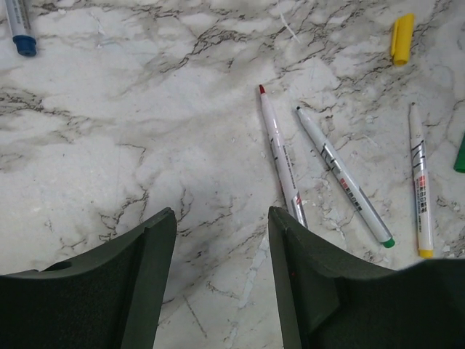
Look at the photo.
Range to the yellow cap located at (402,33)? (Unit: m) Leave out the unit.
0.234
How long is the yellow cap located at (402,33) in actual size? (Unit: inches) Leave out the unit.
1.7
